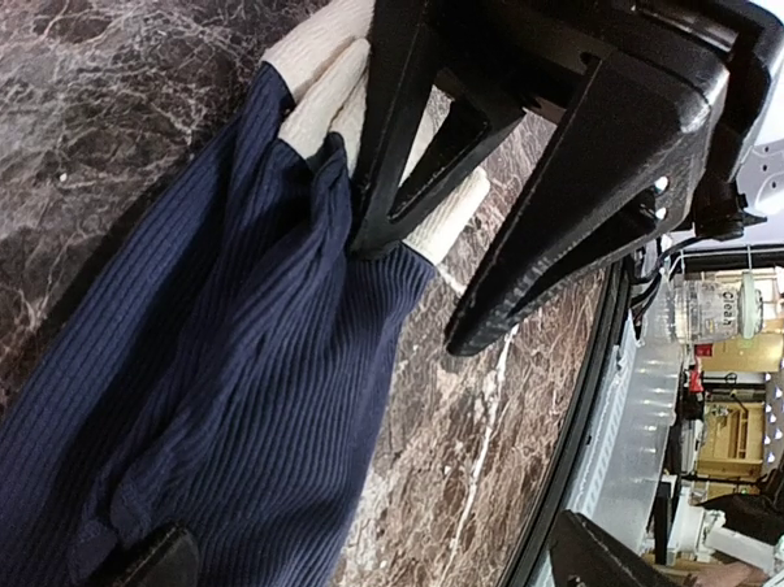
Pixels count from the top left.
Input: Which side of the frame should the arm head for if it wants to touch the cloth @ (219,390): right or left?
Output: left
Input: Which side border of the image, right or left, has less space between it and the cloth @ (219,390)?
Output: left
